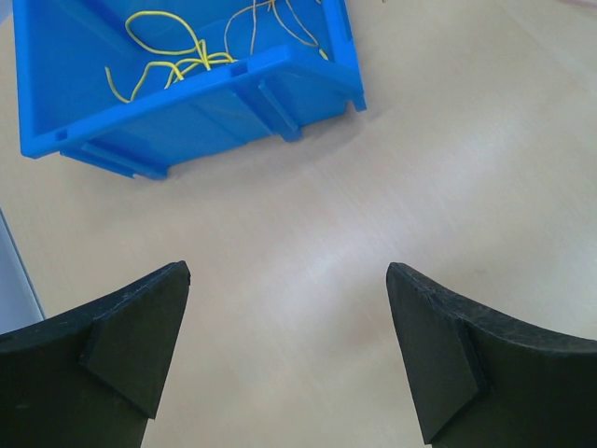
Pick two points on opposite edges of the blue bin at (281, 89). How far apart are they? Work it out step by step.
Real size: about 24.5 cm
Edge pixels: (19, 89), (363, 89)
Apparent size = 363 - 19 = 344 px
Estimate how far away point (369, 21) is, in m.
0.310
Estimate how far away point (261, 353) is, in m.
0.303
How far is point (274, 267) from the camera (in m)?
0.308
